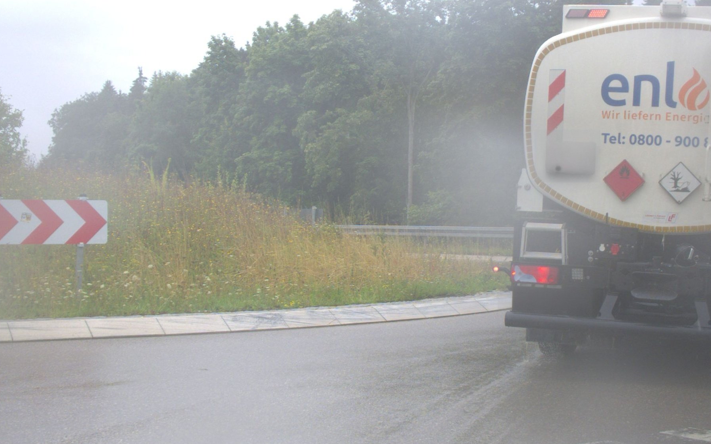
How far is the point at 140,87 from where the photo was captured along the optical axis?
50.9 ft

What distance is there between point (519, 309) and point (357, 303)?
5722mm

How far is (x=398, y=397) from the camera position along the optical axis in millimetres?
10713

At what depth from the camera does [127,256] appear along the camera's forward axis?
15.5 metres

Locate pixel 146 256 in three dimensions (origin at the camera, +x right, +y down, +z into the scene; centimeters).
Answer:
(-240, 39, 1553)

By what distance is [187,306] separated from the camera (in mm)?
15579

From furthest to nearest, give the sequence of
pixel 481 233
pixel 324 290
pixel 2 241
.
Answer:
pixel 324 290
pixel 2 241
pixel 481 233

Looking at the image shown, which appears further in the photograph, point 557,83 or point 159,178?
point 159,178

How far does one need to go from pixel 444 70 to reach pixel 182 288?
18.3ft

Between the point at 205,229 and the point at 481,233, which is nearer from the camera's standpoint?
the point at 481,233

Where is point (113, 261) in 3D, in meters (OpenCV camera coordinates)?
(-2.82, 0.46, 15.75)

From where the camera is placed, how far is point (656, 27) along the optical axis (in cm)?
1079

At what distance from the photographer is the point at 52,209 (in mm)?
15327

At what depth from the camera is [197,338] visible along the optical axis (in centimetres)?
1560

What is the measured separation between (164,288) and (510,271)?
5765 mm

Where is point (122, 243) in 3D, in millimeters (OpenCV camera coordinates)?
(-2715, 253, 15739)

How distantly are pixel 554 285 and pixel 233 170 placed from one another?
5.88 m

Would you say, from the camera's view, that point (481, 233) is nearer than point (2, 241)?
Yes

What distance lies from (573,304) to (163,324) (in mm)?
6185

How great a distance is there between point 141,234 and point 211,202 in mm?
885

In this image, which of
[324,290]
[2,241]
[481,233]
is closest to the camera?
[481,233]

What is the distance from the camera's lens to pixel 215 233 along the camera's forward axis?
15.7 metres

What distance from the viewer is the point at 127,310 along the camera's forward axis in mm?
15439
